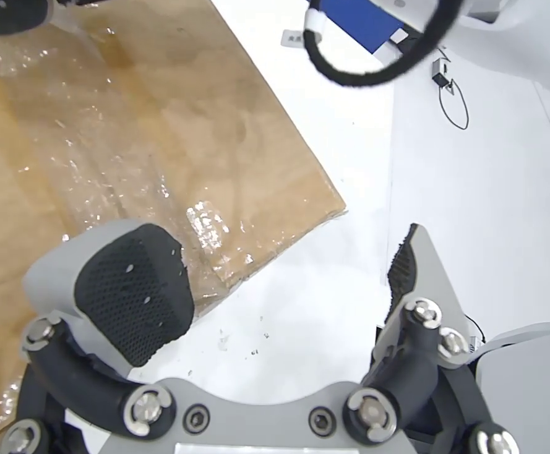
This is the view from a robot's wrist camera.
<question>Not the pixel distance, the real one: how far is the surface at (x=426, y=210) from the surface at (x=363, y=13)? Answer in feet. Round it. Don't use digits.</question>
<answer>four feet</answer>
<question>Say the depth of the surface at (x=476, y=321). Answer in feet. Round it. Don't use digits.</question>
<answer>six feet</answer>
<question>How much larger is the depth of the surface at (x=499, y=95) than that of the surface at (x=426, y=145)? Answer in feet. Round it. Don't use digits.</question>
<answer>four feet</answer>
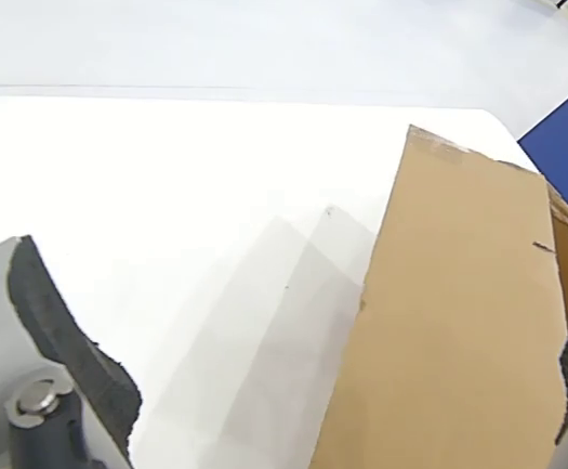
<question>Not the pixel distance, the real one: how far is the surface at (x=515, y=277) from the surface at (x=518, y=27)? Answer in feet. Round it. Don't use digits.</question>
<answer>sixteen feet</answer>
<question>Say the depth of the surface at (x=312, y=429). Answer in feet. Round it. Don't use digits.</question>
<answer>one foot</answer>
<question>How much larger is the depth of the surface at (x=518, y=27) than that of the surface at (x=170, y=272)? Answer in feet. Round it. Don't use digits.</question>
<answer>thirteen feet</answer>
